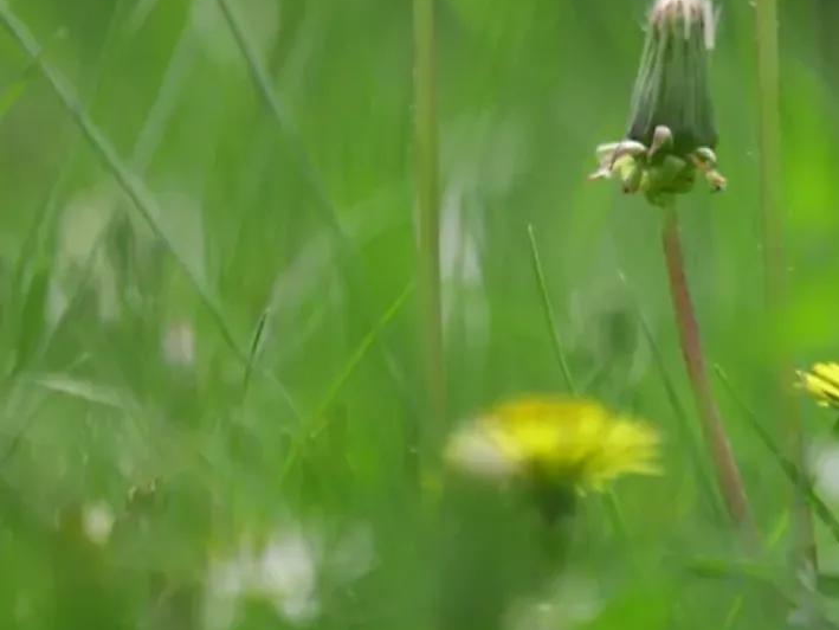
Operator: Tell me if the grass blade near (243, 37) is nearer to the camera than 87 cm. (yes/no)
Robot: Yes
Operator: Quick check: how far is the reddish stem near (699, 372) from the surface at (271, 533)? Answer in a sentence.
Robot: That's roughly 5.7 cm.
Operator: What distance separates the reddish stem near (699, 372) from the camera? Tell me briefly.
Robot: 37.3 cm or so.
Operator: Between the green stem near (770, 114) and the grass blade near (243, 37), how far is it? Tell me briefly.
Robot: 8.1 cm or so.
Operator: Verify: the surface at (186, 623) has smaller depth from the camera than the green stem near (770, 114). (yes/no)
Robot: Yes
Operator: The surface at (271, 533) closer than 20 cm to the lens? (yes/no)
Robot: No
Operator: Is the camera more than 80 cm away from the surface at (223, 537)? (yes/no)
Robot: No
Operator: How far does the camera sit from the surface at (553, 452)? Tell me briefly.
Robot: 35.5 cm from the camera.
